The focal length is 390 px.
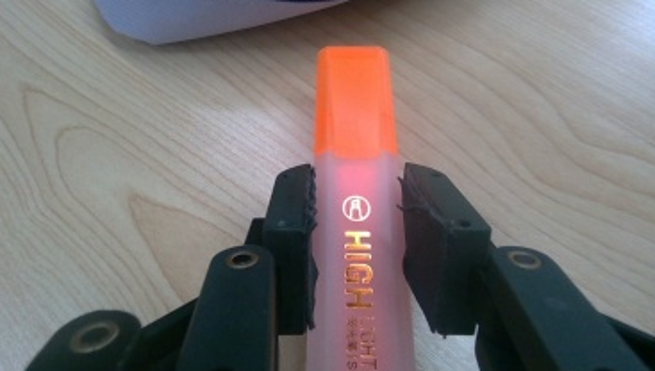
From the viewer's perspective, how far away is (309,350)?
7.7cm

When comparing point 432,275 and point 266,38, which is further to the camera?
point 266,38

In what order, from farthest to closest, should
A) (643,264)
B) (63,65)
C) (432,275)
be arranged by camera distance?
(63,65) > (643,264) > (432,275)

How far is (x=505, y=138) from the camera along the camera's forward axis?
140mm

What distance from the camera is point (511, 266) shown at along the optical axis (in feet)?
0.217

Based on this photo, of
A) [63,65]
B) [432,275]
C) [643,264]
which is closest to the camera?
[432,275]

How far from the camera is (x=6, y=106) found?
0.146 meters

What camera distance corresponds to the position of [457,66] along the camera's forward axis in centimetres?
15.4

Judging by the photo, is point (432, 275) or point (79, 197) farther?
point (79, 197)

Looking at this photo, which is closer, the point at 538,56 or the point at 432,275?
the point at 432,275

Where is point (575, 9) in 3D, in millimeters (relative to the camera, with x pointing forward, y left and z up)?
(169, -110, 78)

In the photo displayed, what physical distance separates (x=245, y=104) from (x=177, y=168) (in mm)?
35

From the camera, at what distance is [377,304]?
80mm

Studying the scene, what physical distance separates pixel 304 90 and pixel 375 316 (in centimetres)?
9.6

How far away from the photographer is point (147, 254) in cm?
12.0

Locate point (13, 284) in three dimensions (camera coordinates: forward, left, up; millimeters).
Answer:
(116, 95, -30)

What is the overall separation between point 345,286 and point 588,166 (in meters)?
0.106

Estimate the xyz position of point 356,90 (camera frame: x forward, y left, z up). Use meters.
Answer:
(0.098, -0.007, 0.024)

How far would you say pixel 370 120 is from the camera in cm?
9.6

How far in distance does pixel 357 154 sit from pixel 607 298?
0.292 ft

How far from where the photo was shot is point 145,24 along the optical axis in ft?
0.472

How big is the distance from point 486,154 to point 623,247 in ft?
0.164

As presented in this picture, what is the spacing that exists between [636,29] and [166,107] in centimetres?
19.7
